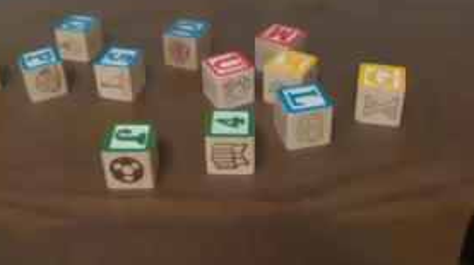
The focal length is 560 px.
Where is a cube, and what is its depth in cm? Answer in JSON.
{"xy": [303, 105], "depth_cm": 35.8}
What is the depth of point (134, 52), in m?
0.434
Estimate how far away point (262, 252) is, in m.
0.300
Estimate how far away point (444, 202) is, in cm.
31.9
